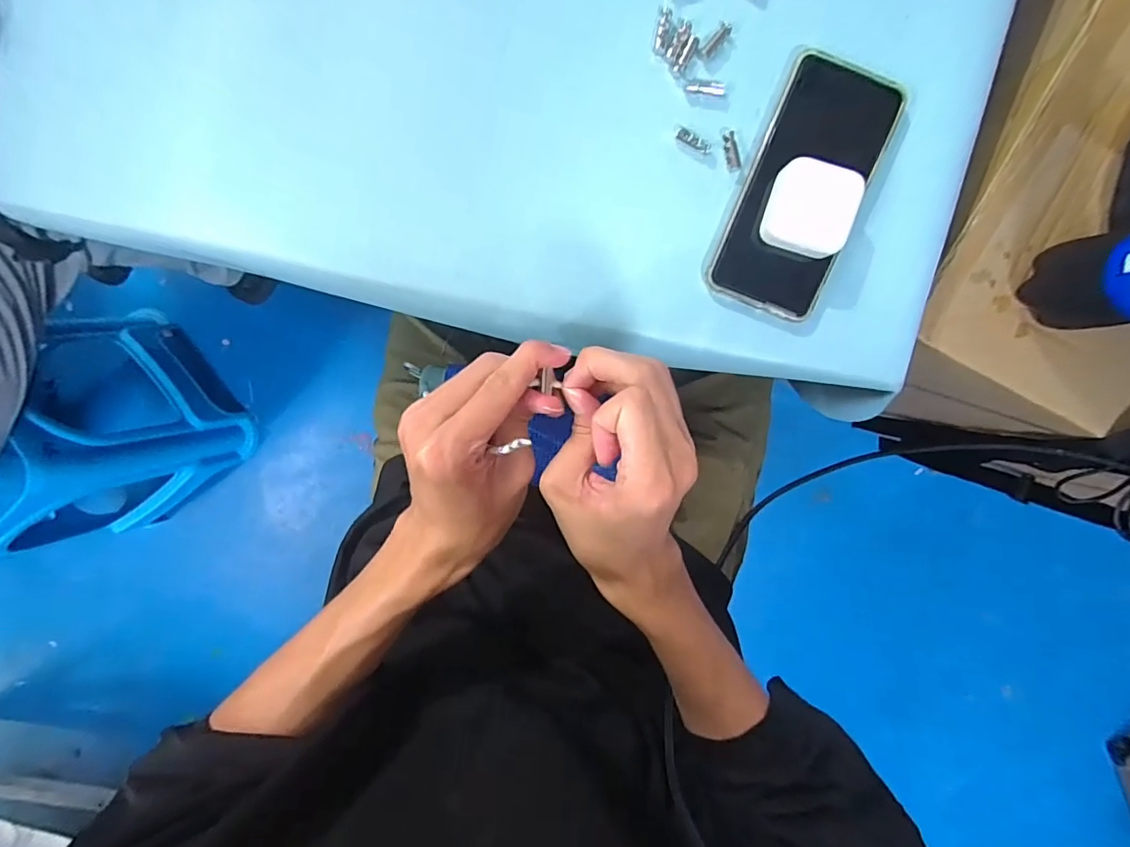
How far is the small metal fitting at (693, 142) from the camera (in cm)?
36.5
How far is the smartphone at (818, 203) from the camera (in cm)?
36.3
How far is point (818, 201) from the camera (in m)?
0.343
